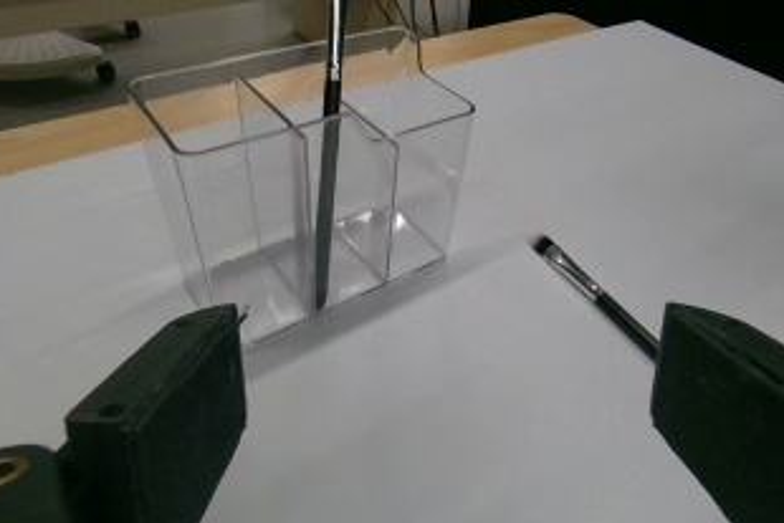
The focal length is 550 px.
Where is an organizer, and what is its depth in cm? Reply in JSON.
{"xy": [241, 125], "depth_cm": 23.3}
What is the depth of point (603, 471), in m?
0.22
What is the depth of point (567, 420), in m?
0.23
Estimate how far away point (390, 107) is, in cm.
27.3
